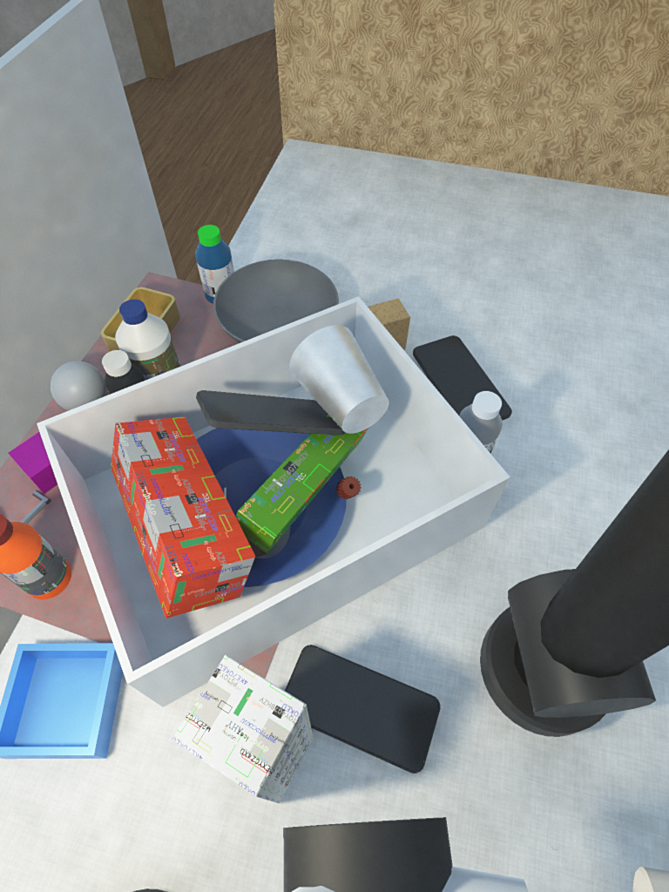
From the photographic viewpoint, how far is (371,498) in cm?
70.0

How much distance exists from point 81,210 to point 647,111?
1.02m

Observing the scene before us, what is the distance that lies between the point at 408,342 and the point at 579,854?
62.3 centimetres

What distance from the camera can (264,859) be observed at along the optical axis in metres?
0.51

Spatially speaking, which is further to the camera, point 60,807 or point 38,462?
point 38,462

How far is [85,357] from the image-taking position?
825 mm

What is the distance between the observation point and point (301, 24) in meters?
0.97

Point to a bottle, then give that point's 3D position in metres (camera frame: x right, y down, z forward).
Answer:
(145, 340), at (-0.228, -0.128, 0.698)

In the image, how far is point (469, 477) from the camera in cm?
64.9

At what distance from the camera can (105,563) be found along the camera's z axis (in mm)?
591

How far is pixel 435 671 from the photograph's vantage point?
0.60m

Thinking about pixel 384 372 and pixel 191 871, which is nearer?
pixel 191 871

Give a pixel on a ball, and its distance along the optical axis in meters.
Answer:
[77,385], 0.722 meters

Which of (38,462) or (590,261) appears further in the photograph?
(590,261)

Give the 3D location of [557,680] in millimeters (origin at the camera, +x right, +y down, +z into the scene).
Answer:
(181, 191, 469)

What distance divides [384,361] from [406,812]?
482 millimetres

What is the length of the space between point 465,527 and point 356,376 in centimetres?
20.6

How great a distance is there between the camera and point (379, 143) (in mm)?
1101

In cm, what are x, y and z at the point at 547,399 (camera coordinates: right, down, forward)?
(29.2, -6.4, 79.1)
